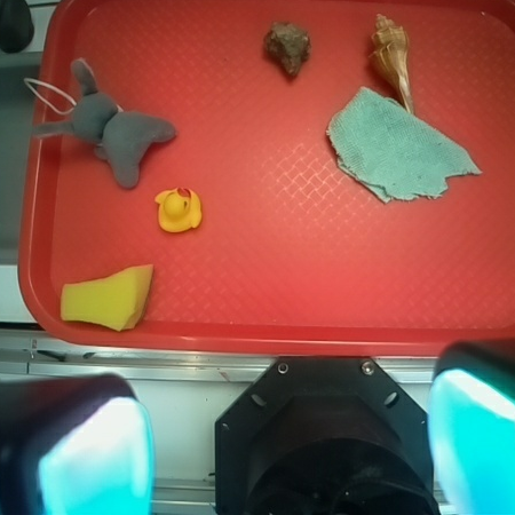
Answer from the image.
If a text caption were centered exactly between the seashell and the yellow rubber duck, on which side of the caption would the yellow rubber duck be: right or left? Answer in JSON.
Answer:
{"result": "left"}
Sorting the seashell and the gray animal by pixel x in descending order, which comes first, the seashell or the gray animal? Answer in JSON.
Answer:
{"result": "the seashell"}
An arrow drawn on the photo from the yellow rubber duck to the brownish rock points which way horizontally, left or right? Answer in JSON.
Answer:
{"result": "right"}
If a robot mixed up left and right and fetched what it thought was the left one of the yellow sponge and the brownish rock in this image, which would it bring, the yellow sponge or the brownish rock? Answer in JSON.
Answer:
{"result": "the brownish rock"}
If the picture were flipped upside down, would the yellow rubber duck be above the yellow sponge? Answer in JSON.
Answer:
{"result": "no"}
Held at the same distance in front of a wrist camera, which would block less of the view, the teal cloth near (394, 145) or the brownish rock? Answer in JSON.
Answer:
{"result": "the brownish rock"}
